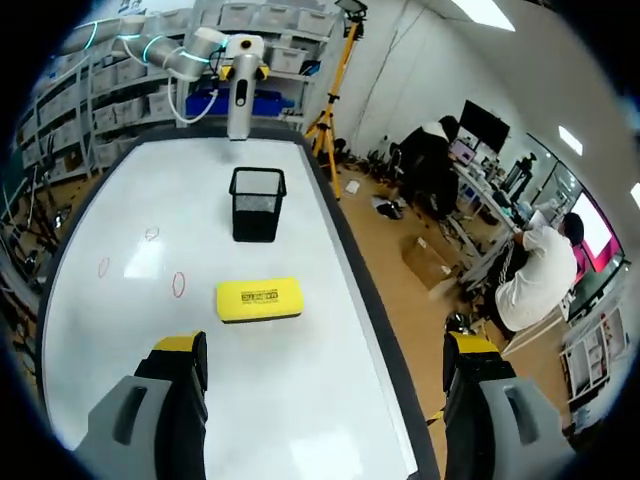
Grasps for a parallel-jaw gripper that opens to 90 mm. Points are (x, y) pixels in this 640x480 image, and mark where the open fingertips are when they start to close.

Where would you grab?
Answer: [[272, 276], [272, 332]]

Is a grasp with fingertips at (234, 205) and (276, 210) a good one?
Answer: No

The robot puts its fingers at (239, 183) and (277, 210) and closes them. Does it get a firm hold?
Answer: No

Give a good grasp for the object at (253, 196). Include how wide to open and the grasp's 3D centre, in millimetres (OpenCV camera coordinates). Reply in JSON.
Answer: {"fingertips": [[227, 194], [285, 197]], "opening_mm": 90, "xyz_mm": [-104, -74, 304]}

